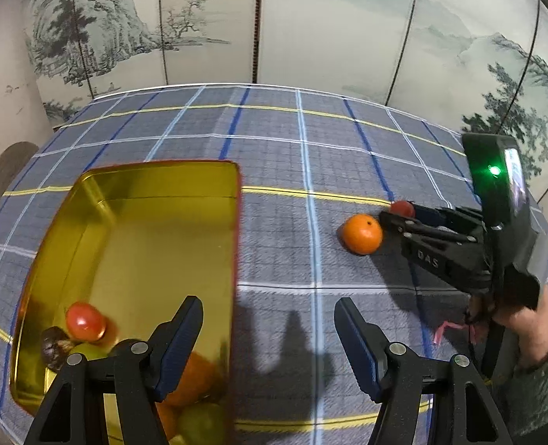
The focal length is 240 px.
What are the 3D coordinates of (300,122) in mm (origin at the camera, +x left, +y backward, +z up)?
(-43, -362, 162)

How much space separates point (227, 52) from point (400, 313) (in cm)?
92.1

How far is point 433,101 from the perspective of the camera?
66.5cm

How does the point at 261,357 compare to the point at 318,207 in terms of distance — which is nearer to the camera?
the point at 261,357

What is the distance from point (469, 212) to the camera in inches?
7.19

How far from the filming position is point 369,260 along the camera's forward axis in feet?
0.688

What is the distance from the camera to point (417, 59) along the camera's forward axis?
0.581 meters

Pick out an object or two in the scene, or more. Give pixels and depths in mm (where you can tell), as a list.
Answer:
- dark fruit (53,348)
- small red fruit (85,321): 124 mm

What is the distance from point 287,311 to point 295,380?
54 millimetres

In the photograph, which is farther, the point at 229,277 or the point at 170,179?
the point at 170,179

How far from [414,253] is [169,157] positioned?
292 mm

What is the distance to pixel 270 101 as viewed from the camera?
16.15 inches

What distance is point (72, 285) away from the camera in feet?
0.525

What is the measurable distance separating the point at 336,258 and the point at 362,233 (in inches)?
1.31

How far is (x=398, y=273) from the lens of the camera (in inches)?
7.97

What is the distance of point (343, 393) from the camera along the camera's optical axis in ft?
0.445

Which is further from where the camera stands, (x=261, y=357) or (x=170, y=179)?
(x=170, y=179)

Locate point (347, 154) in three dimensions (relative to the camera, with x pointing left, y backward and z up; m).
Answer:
(-0.104, -0.317, 0.097)
